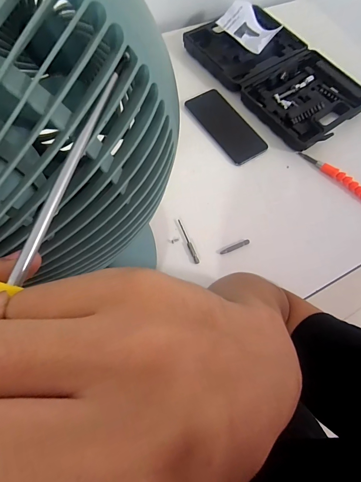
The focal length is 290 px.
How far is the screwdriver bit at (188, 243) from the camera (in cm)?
44.2
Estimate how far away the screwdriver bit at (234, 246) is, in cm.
44.5
